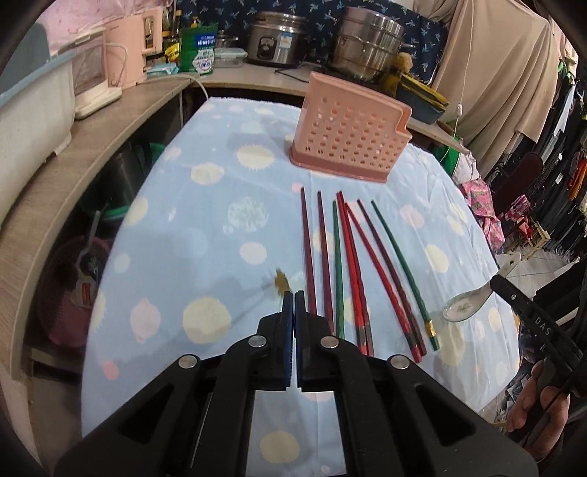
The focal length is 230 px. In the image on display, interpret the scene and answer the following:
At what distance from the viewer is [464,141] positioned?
1.054 m

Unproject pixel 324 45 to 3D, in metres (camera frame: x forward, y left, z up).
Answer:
(0.856, -0.158, 1.012)

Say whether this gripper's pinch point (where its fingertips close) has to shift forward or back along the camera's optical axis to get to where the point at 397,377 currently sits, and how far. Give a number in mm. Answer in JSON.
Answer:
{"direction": "back", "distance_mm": 79}

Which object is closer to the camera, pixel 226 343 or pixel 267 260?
pixel 226 343

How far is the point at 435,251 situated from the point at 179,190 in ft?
1.273

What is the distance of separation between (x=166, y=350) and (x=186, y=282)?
0.233ft

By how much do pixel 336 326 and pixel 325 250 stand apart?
0.293 ft

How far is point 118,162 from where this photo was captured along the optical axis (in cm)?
41.1

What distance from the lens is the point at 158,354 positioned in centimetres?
15.5

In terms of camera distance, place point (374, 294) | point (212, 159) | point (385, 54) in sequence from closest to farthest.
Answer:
point (374, 294) → point (212, 159) → point (385, 54)

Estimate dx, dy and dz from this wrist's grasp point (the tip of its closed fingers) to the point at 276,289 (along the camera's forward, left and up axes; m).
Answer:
(0.091, 0.017, -0.016)

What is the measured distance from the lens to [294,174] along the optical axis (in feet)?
1.086

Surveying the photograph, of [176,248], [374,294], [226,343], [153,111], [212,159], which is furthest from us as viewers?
[153,111]

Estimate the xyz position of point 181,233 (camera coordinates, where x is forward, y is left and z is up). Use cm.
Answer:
(23.3, 12.7, 0.6)

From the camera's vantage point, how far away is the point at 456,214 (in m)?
0.393

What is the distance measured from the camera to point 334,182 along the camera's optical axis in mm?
345

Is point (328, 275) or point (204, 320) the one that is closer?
point (204, 320)

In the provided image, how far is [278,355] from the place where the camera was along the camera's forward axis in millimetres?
68

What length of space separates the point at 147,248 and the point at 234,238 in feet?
0.335

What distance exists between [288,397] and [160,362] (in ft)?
0.386

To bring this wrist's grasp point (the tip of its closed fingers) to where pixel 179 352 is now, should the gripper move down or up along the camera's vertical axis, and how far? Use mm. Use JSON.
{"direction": "down", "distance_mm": 66}

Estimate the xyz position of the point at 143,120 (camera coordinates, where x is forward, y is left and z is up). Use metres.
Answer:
(0.312, 0.283, 0.220)

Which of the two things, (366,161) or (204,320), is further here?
(366,161)

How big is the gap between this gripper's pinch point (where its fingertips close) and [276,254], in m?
0.118

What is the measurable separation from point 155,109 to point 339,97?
0.362m

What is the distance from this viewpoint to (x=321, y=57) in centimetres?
92.2

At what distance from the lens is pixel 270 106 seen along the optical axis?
478 mm
